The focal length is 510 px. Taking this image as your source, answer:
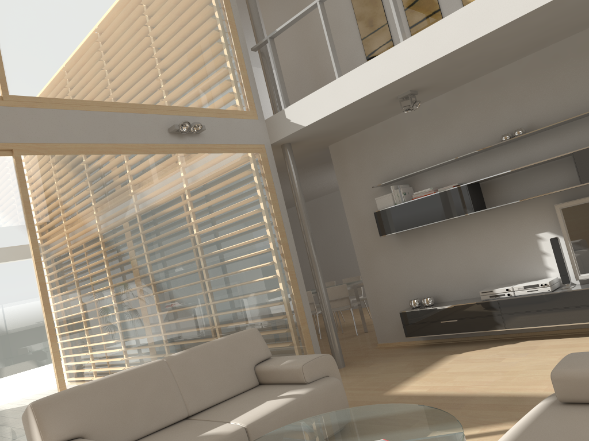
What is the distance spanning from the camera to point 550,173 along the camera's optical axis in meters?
4.90

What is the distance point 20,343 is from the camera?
3715 mm

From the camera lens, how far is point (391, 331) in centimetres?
637

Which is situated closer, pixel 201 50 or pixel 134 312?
pixel 134 312

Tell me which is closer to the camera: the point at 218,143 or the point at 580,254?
the point at 580,254

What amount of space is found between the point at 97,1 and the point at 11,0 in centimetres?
79

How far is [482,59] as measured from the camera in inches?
185

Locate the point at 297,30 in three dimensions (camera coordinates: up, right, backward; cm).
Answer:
(258, 4, -694)

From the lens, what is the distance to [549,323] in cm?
476

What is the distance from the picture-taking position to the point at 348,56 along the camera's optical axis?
6.39m

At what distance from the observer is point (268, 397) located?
3.47m

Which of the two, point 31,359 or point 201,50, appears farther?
point 201,50

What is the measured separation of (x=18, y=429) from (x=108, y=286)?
1192 mm

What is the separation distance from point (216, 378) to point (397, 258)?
3170 millimetres

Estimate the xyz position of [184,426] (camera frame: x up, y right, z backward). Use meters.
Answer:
(-1.32, -0.70, -3.25)

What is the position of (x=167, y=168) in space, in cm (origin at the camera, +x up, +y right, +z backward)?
(50, -122, -490)

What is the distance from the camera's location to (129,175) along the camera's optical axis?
15.1 ft

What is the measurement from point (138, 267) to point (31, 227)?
3.02 feet

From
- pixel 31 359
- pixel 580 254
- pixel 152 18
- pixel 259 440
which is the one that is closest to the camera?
pixel 259 440

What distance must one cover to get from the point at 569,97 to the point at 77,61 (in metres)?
4.47

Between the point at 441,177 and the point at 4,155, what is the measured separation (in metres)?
4.25

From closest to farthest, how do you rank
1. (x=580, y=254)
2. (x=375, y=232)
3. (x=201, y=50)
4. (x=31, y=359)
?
(x=31, y=359) → (x=580, y=254) → (x=201, y=50) → (x=375, y=232)

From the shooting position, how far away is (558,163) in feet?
15.9
